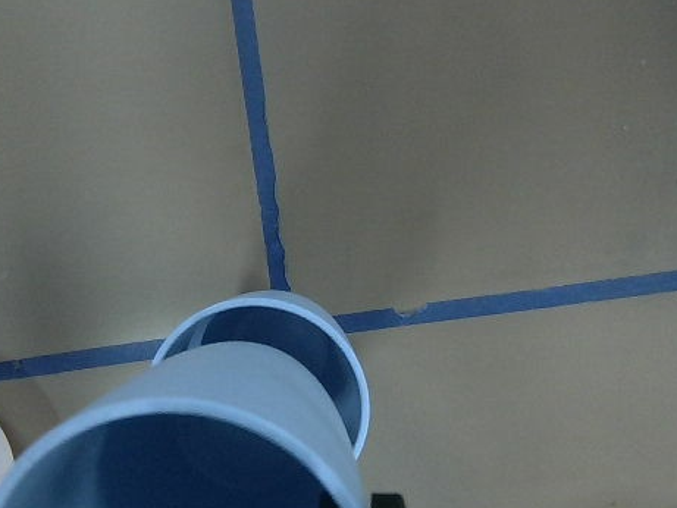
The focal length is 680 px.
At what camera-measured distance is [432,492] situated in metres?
0.33

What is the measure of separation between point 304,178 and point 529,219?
0.11 metres

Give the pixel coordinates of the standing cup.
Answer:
(279, 356)

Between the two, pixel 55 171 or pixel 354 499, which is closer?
pixel 354 499

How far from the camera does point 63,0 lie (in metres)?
0.32

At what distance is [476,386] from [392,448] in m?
0.05

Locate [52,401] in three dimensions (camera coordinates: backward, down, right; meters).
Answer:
(-0.331, 0.074, -0.143)

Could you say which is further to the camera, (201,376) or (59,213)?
(59,213)

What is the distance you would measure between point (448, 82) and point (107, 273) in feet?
0.61

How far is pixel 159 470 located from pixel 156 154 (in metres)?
0.16

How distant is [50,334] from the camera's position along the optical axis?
0.33 metres

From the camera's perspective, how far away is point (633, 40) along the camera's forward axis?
12.62 inches

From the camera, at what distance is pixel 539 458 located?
1.091 ft

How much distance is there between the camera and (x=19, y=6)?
12.70 inches

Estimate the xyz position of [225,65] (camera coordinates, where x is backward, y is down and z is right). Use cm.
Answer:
(-32.3, -8.8, -5.3)

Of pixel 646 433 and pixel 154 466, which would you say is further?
pixel 646 433

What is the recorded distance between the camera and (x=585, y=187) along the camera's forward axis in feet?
1.07

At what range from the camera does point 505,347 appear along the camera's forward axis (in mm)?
329
